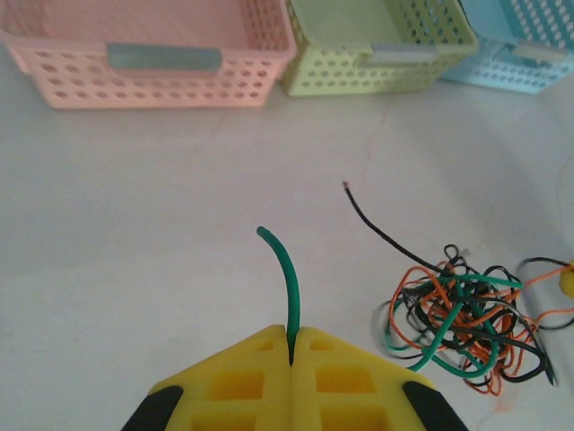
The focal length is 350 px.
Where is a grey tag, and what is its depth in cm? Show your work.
Location: (163, 57)
Endpoints: (107, 56), (221, 58)
Size in the image = sqrt((221 - 107)^2 + (58 - 56)^2) = 114 px
Actual size: about 7.8 cm
Distance from the camera = focal length * actual size / size in the image = 350 * 7.8 / 114 = 23.9 cm
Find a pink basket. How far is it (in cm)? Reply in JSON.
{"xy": [54, 85], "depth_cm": 26.7}
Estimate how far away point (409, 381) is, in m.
0.064
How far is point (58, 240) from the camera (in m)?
0.265
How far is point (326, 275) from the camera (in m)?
0.318
